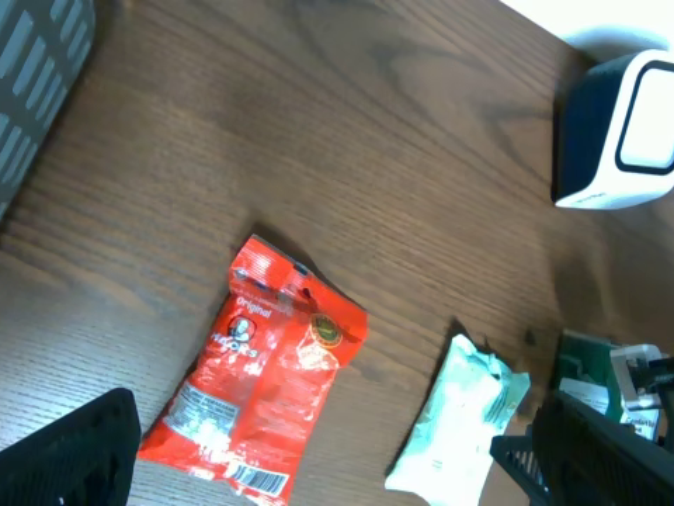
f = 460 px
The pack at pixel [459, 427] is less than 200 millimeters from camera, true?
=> No.
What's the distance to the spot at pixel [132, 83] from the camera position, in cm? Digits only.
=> 31.2
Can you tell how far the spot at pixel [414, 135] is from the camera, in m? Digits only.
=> 0.380
